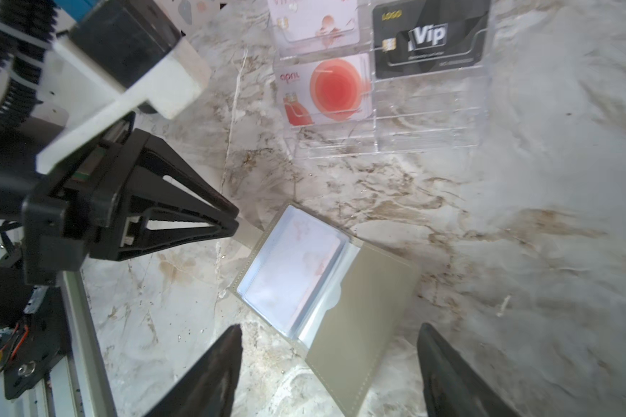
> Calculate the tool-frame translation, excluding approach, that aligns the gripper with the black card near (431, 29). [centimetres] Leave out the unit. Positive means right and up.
8.5, 11.8
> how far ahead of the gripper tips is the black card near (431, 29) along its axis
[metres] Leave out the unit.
0.183
